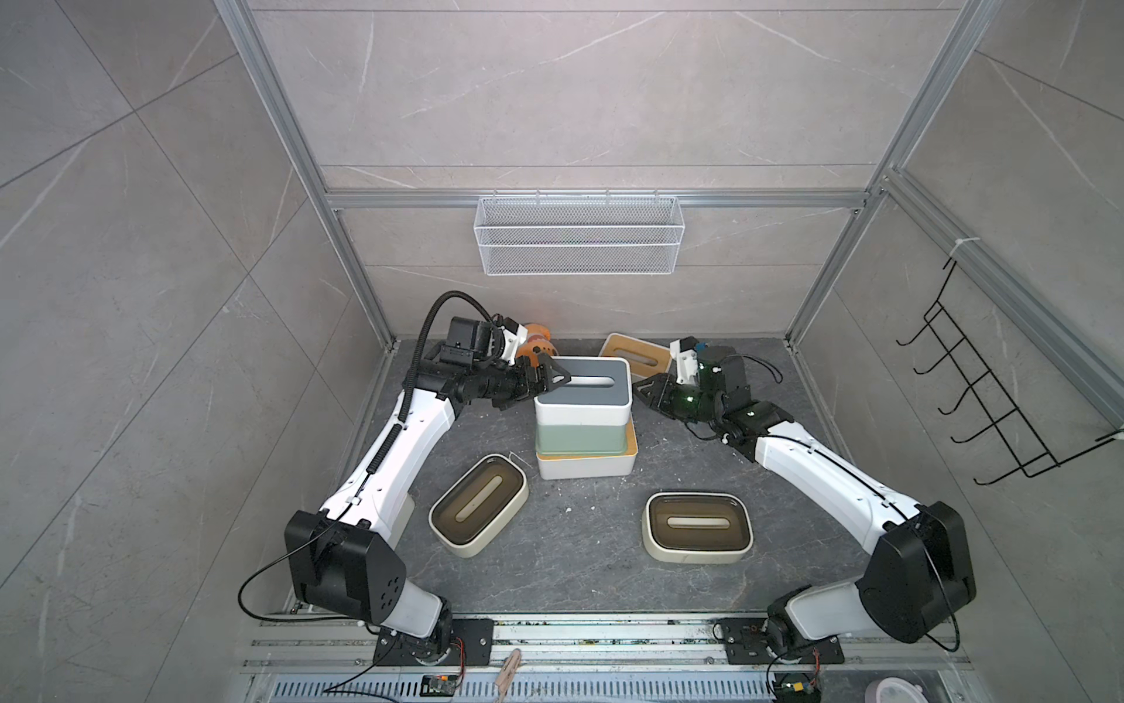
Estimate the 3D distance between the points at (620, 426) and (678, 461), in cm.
24.9
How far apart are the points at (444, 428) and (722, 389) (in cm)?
40.0
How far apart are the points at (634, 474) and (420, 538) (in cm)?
47.3
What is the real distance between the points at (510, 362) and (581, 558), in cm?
42.9
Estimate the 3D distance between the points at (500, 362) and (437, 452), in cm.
42.2
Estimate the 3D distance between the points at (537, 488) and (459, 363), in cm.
42.7
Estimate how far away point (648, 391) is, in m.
0.821
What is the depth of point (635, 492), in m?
0.937
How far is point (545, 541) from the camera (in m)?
0.868
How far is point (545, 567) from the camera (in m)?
0.838
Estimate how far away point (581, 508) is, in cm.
91.5
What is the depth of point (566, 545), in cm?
86.2
